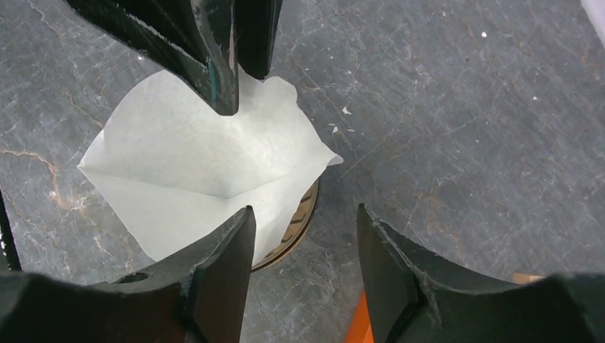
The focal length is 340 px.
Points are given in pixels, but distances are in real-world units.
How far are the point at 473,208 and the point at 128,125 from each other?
1.126 ft

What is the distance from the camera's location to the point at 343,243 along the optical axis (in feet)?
1.133

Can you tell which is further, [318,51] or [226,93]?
[318,51]

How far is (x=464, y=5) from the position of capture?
410mm

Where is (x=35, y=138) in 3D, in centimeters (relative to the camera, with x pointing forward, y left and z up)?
(33.7, 26.5, 3.3)

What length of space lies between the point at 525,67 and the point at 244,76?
15.23 inches

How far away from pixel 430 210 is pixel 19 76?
449 mm

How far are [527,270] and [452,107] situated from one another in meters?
0.196

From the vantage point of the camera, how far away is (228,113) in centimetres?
16.2

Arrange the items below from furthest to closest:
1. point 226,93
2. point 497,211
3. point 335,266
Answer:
point 497,211 → point 335,266 → point 226,93

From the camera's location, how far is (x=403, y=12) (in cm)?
40.0

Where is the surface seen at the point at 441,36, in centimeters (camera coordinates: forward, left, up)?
(39.9, -16.6, 16.1)

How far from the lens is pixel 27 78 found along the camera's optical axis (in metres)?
0.347

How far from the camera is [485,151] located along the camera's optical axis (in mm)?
377

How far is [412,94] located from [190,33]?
0.307m

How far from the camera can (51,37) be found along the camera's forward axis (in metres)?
0.357

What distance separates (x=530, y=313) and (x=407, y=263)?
0.148 ft

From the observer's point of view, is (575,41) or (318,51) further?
(575,41)

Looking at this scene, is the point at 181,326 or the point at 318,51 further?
the point at 318,51

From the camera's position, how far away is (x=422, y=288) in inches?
2.70

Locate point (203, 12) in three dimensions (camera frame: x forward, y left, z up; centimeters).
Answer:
(10.2, 3.0, 4.7)

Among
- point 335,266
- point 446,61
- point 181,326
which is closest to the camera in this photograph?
point 181,326

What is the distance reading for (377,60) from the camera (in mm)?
386
